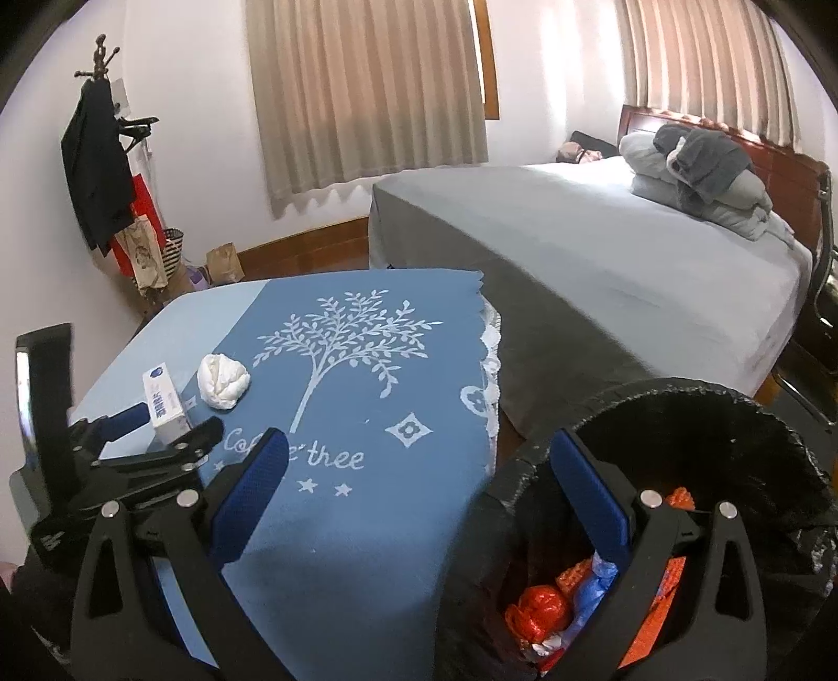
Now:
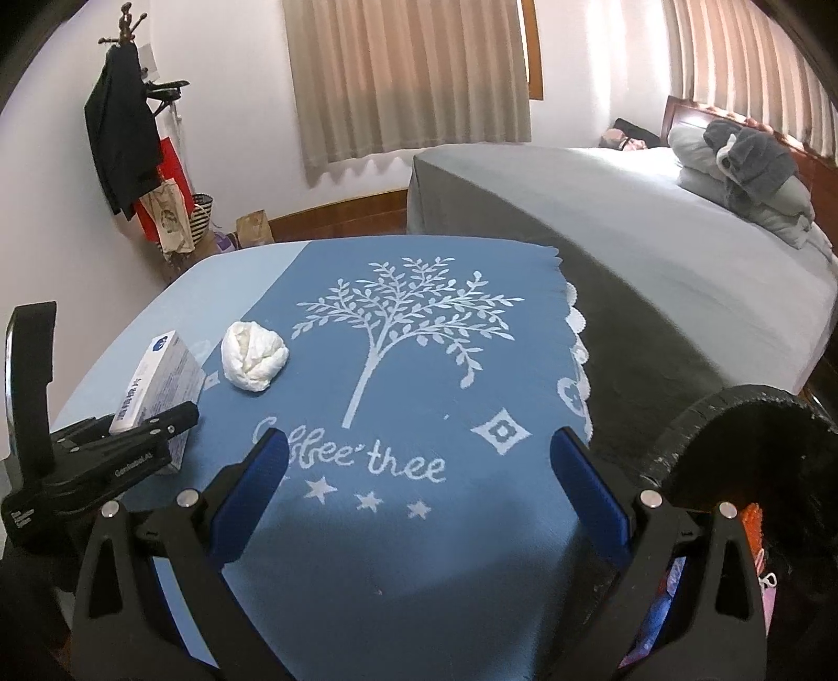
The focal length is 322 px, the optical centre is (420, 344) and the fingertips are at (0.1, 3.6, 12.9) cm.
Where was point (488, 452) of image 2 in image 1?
[397, 445]
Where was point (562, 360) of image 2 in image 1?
[470, 371]
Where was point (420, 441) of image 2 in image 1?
[346, 440]
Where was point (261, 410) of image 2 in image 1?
[230, 424]
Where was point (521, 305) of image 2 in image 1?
[440, 327]
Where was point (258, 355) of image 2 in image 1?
[226, 380]
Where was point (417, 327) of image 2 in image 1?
[351, 352]
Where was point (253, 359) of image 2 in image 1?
[222, 383]
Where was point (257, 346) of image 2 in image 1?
[225, 373]
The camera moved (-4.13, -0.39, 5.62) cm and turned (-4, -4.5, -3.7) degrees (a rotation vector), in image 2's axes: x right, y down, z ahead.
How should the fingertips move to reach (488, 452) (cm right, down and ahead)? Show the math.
Match in image 1: (397, 445)
Lens distortion: too large to triangulate
Depth ≈ 17.1 cm
Right of the camera ≈ 3.8 cm
Down from the camera ≈ 6.1 cm
Offset = (right, down, depth) - fingertips = (3.8, 6.1, 17.1) - (0.1, 3.6, 12.9) = (3.7, 2.5, 4.2) cm
Between the fingers? no
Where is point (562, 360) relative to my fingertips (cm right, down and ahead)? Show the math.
Match in image 1: (470, 371)
Lens distortion: too large to triangulate
Depth ≈ 22.3 cm
Right of the camera ≈ 10.5 cm
Down from the camera ≈ 1.2 cm
Offset = (right, down, depth) - fingertips = (10.5, 1.2, 22.3) - (0.1, 3.6, 12.9) = (10.4, -2.4, 9.4) cm
Between the fingers? no
